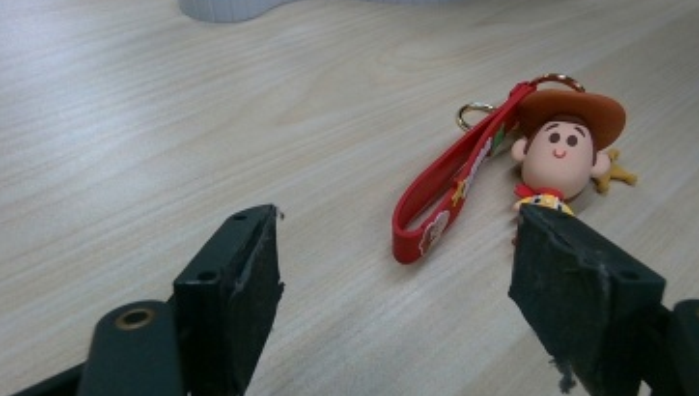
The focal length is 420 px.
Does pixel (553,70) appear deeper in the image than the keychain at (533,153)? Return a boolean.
True
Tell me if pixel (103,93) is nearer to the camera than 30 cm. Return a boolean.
True
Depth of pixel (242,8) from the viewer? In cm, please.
Around 25.5 cm
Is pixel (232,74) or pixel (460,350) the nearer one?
Pixel (460,350)
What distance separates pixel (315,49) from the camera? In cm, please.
Around 24.0 cm
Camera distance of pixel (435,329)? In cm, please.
Around 13.0 cm
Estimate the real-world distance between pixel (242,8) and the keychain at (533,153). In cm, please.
Around 19.2 cm
